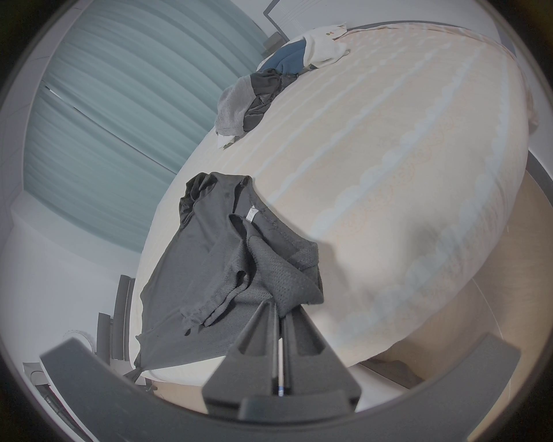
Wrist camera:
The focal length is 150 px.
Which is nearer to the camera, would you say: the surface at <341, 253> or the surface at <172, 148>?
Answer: the surface at <341, 253>
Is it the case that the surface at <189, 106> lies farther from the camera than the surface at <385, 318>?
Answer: yes
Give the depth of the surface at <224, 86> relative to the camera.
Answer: 106.3 centimetres
